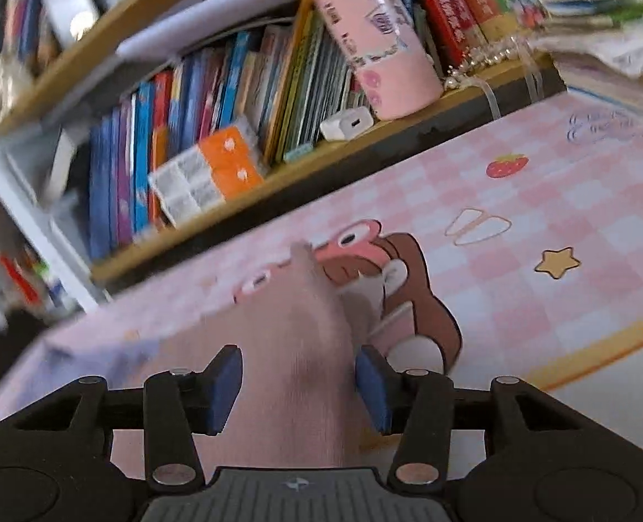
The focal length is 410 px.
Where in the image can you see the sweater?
(302, 358)

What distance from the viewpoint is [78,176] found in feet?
1.84

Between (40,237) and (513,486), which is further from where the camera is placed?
(40,237)

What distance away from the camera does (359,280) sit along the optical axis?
0.928ft

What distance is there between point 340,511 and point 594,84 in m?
0.40

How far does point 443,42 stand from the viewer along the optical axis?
44.3 cm

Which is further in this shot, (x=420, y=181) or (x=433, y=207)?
(x=420, y=181)

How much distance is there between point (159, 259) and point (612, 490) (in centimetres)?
64.6

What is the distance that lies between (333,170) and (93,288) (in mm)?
422

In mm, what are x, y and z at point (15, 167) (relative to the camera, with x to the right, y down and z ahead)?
(-497, -153, 526)

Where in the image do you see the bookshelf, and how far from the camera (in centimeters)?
(176, 71), 49.0 centimeters

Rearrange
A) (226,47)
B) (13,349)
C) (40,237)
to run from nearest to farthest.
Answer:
(226,47), (40,237), (13,349)

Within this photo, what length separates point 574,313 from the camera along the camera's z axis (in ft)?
0.54

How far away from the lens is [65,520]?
0.04m

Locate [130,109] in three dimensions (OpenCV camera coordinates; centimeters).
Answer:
(-27.0, -21.7, 51.7)

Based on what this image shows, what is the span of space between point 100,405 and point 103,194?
61.2cm

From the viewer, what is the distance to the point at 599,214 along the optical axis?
203 mm

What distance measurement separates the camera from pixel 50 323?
70.9 cm

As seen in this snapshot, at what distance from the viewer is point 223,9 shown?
14.19 inches
